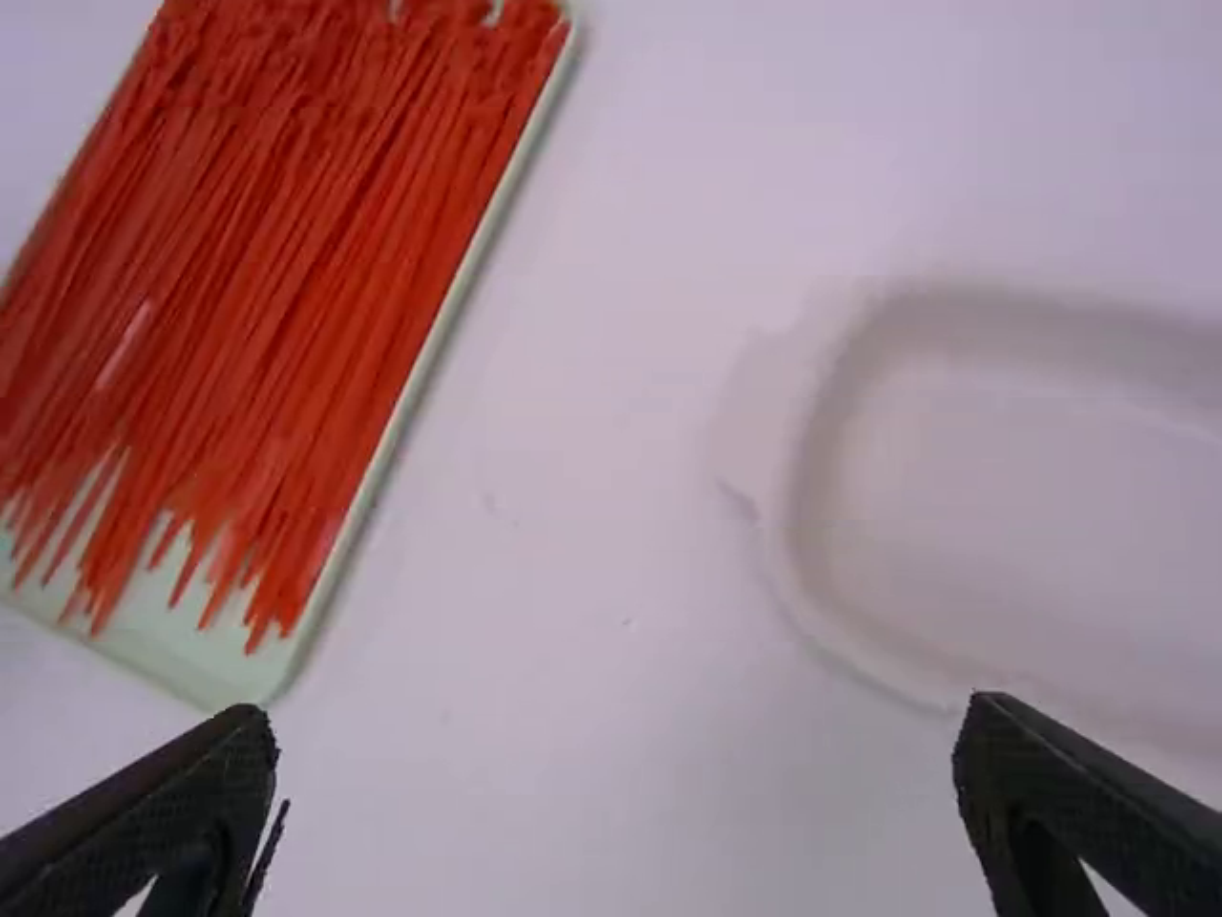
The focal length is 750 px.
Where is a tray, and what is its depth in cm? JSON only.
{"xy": [193, 660], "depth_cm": 32.2}
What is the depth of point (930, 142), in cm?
31.4
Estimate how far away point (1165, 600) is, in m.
0.25
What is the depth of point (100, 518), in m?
0.35
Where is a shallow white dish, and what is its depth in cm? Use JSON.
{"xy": [1032, 516], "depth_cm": 26.4}
